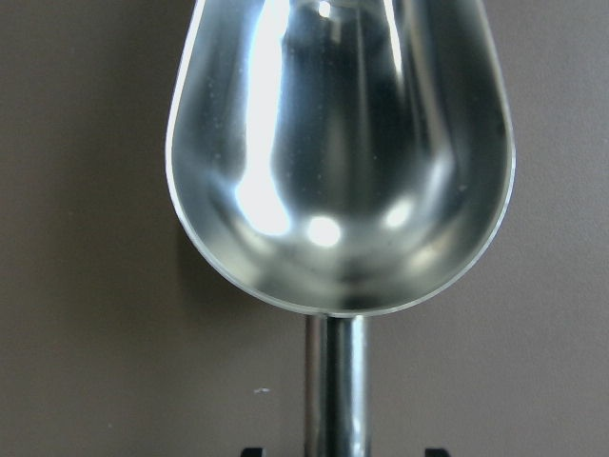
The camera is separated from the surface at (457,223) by 5 inches.
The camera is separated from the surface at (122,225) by 6 inches.
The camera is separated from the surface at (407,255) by 5 inches.
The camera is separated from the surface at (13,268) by 6 inches.
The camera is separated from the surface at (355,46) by 6 inches.
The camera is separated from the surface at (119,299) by 6 inches.
